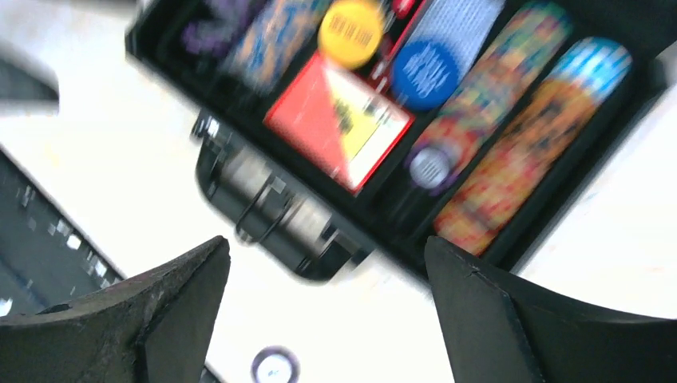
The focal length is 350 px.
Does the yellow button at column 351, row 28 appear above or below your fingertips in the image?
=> In the image, the yellow button at column 351, row 28 is above the fingertips.
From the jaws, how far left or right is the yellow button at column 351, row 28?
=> 1.4cm right, roughly.
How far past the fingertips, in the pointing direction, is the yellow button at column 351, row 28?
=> 17.1cm.
